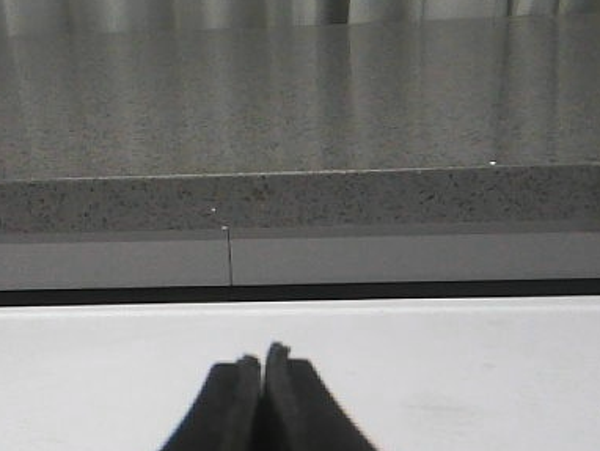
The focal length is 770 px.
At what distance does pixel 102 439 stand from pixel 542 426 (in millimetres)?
233

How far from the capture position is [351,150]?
54.6cm

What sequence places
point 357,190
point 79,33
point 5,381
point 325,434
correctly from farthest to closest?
point 79,33 → point 357,190 → point 5,381 → point 325,434

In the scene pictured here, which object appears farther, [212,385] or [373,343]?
[373,343]

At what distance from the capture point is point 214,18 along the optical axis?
3.614ft

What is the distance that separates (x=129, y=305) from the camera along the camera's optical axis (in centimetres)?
54.3

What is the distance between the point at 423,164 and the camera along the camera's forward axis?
51.1 cm

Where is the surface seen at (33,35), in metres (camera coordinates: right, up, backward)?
(-0.385, 0.275, -1.102)

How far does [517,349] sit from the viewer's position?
48.1cm

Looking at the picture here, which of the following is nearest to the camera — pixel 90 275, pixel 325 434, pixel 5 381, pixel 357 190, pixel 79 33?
pixel 325 434

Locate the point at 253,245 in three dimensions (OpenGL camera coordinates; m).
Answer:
(-0.032, -0.014, -0.536)

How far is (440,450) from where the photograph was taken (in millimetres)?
397

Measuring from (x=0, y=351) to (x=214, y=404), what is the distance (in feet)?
1.412

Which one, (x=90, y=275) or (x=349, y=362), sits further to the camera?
(x=90, y=275)

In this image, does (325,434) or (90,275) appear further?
(90,275)

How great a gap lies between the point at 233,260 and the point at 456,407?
0.626ft

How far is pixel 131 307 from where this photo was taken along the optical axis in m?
0.540

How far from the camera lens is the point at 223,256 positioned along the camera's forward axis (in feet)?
1.773

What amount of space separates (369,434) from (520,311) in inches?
6.56

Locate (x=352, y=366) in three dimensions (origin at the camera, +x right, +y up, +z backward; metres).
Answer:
(0.032, -0.086, -0.468)

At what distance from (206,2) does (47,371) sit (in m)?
0.747

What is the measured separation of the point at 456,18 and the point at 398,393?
2.521 feet

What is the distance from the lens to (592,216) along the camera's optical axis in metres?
0.514
